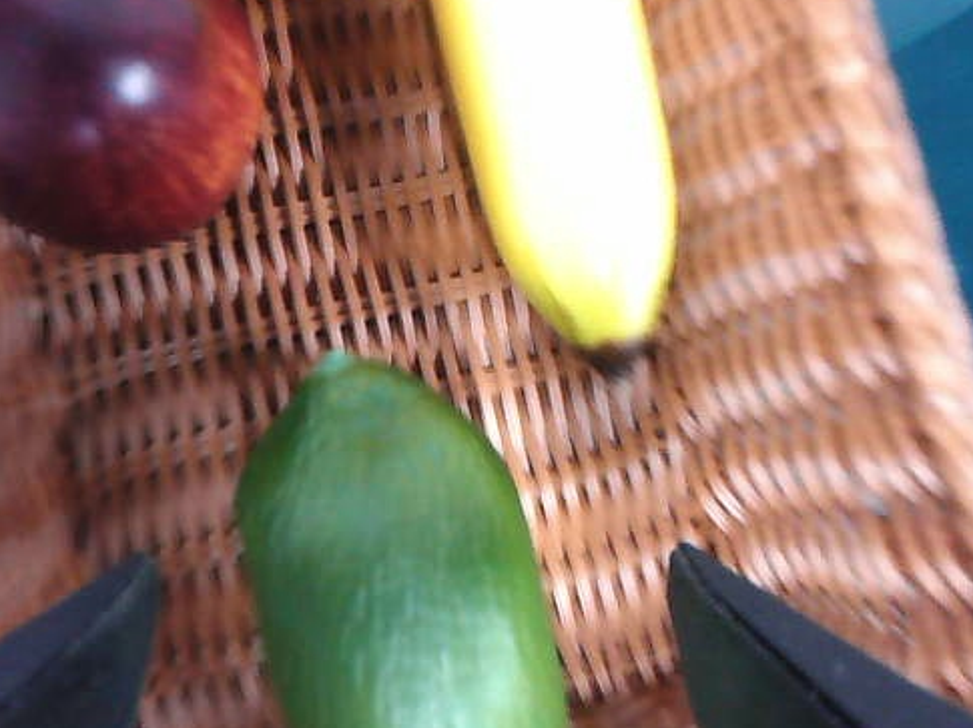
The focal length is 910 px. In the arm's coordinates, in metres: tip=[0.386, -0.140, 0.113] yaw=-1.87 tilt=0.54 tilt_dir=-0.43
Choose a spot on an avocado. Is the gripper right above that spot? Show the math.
Avocado: pixel (400, 604)
Going straight down, the gripper lands at: (411, 566)
Offset right in the picture ~ -0.002 m
Offset up in the picture ~ -0.006 m
Picture right, in the arm's axes = (cos(yaw), sin(yaw)) = (cos(-1.87), sin(-1.87)) = (-0.295, -0.956)
Picture up, in the arm's axes = (-sin(yaw), cos(yaw)) = (0.956, -0.295)
Move = offset right * picture right + offset up * picture up = -0.002 * (-0.295, -0.956) + (-0.006) * (0.956, -0.295) = (-0.005, 0.004) m
Target = tip + move = (0.386, -0.140) + (-0.005, 0.004) = (0.381, -0.136) m
Distance to move = sqrt((-0.005)**2 + 0.004**2) = 0.006 m
Lined up (within 0.02 m)? 0.006 < 0.02, so yes
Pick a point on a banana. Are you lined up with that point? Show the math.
Banana: pixel (548, 97)
Going straight down, the gripper lands at: (411, 566)
Offset right in the picture ~ 0.028 m
Offset up in the picture ~ 0.088 m
Picture right, in the arm's axes = (cos(yaw), sin(yaw)) = (cos(-1.87), sin(-1.87)) = (-0.295, -0.956)
Picture up, in the arm's axes = (-sin(yaw), cos(yaw)) = (0.956, -0.295)
Move = offset right * picture right + offset up * picture up = 0.028 * (-0.295, -0.956) + 0.088 * (0.956, -0.295) = (0.076, -0.053) m
Target = tip + move = (0.386, -0.140) + (0.076, -0.053) = (0.462, -0.193) m
Distance to move = sqrt(0.076**2 + (-0.053)**2) = 0.093 m
Lined up (within 0.02 m)? 0.093 >= 0.02, so no
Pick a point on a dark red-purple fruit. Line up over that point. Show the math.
Dark red-purple fruit: pixel (67, 65)
Going straight down, the gripper lands at: (411, 566)
Offset right in the picture ~ -0.056 m
Offset up in the picture ~ 0.080 m
Picture right, in the arm's axes = (cos(yaw), sin(yaw)) = (cos(-1.87), sin(-1.87)) = (-0.295, -0.956)
Picture up, in the arm's axes = (-sin(yaw), cos(yaw)) = (0.956, -0.295)
Move = offset right * picture right + offset up * picture up = -0.056 * (-0.295, -0.956) + 0.080 * (0.956, -0.295) = (0.093, 0.030) m
Target = tip + move = (0.386, -0.140) + (0.093, 0.030) = (0.479, -0.110) m
Distance to move = sqrt(0.093**2 + 0.030**2) = 0.098 m
Lined up to begin with (within 0.02 m)? 0.098 >= 0.02, so no
